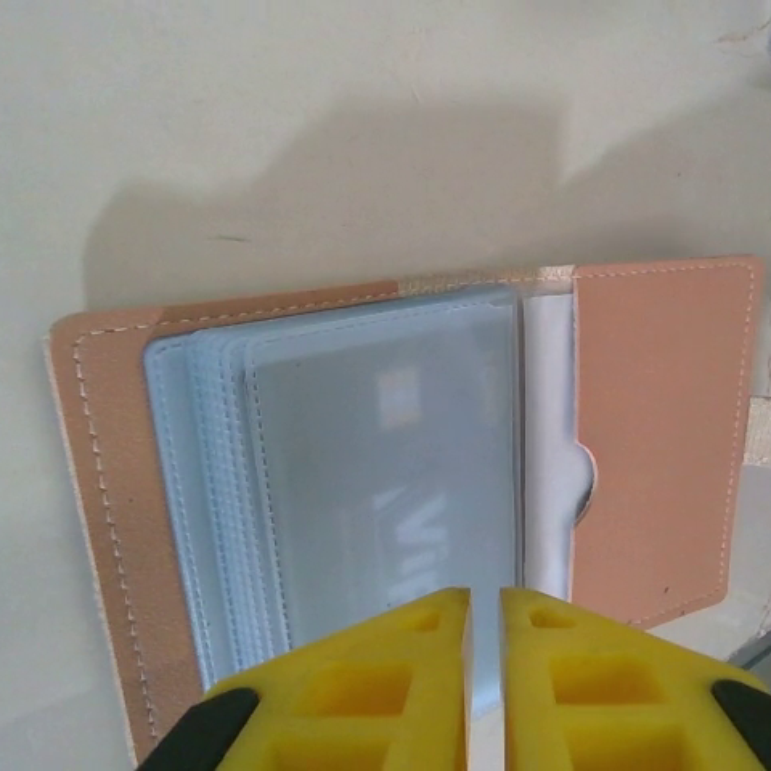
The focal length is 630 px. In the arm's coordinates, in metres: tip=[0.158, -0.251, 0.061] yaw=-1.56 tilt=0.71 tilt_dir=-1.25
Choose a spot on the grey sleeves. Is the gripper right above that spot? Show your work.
Grey sleeves: at (203, 484)
Where the gripper would land: (374, 539)
Gap right in the image ≈ -0.028 m
Gap up in the image ≈ 0.016 m
Image right, in the arm's axes = (cos(yaw), sin(yaw)) = (cos(-1.56), sin(-1.56)) = (0.011, -1.000)
Image up, in the arm's axes = (-sin(yaw), cos(yaw)) = (1.000, 0.011)
Move = gap right · image right + gap up · image up = -0.028 · (0.011, -1.000) + 0.016 · (1.000, 0.011) = (0.016, 0.028) m
New position = tip + move = (0.158, -0.251) + (0.016, 0.028) = (0.174, -0.223) m
Length of the move = √(0.016² + 0.028²) = 0.032 m
Lined up (within 0.02 m)? 0.032 ≥ 0.02, so no
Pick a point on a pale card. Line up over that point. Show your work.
Pale card: at (550, 410)
Where the gripper would land: (374, 539)
Gap right in the image ≈ 0.047 m
Gap up in the image ≈ 0.015 m
Image right, in the arm's axes = (cos(yaw), sin(yaw)) = (cos(-1.56), sin(-1.56)) = (0.011, -1.000)
Image up, in the arm's axes = (-sin(yaw), cos(yaw)) = (1.000, 0.011)
Move = gap right · image right + gap up · image up = 0.047 · (0.011, -1.000) + 0.015 · (1.000, 0.011) = (0.016, -0.047) m
New position = tip + move = (0.158, -0.251) + (0.016, -0.047) = (0.174, -0.298) m
Length of the move = √(0.016² + (-0.047)²) = 0.050 m
Lined up already (within 0.02 m)? 0.050 ≥ 0.02, so no
